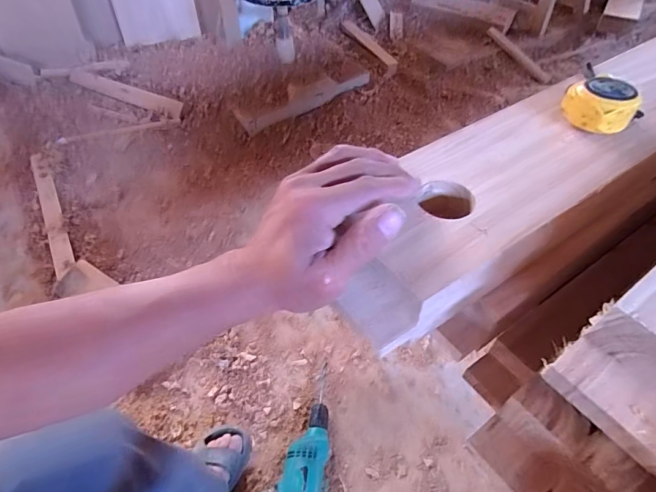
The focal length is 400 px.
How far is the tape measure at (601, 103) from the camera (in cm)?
34.8
